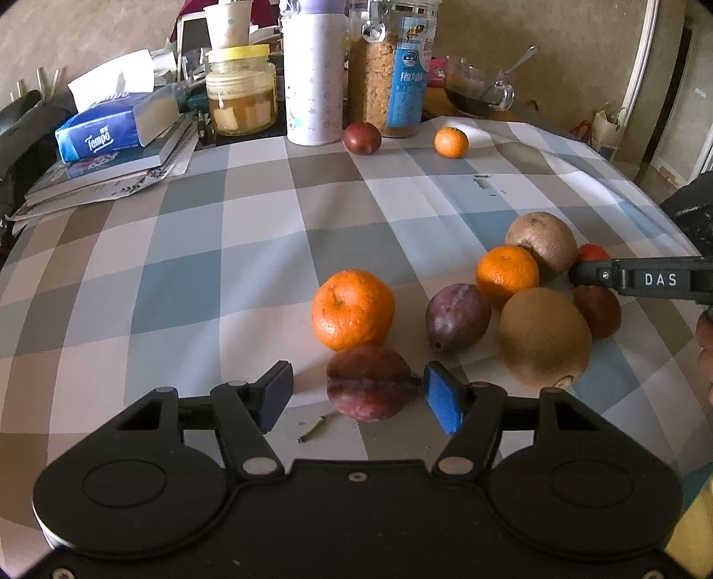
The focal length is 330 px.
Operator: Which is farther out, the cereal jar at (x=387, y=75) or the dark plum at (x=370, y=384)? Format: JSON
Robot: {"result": "cereal jar"}
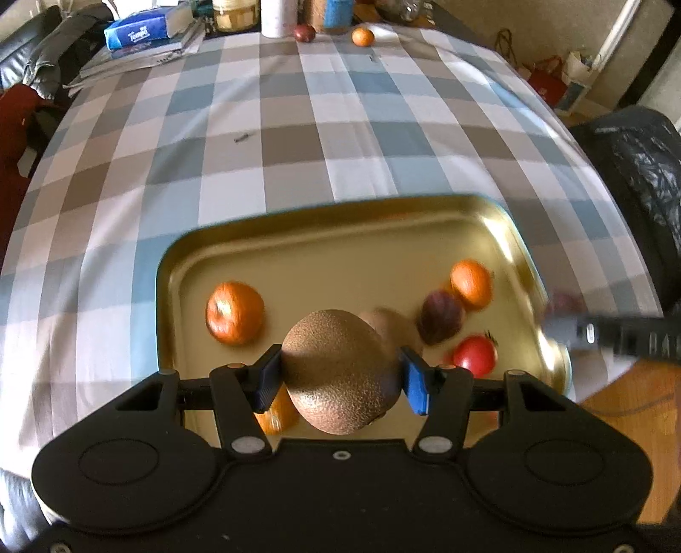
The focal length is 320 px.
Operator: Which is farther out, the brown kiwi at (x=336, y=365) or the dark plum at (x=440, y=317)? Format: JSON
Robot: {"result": "dark plum"}
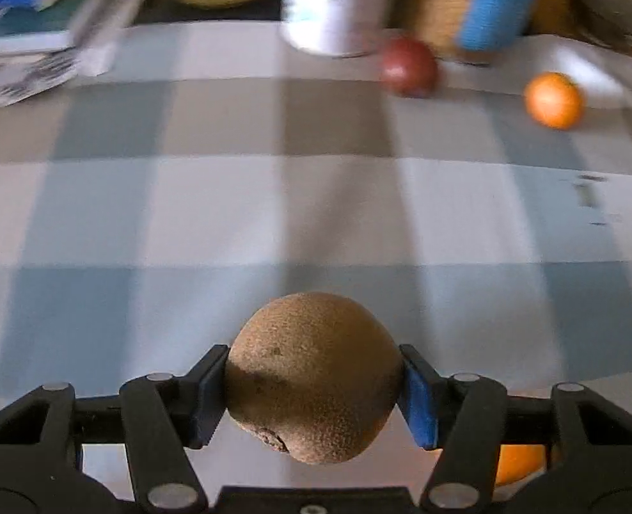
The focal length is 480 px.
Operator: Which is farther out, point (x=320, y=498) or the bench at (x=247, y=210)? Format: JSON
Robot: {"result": "bench at (x=247, y=210)"}
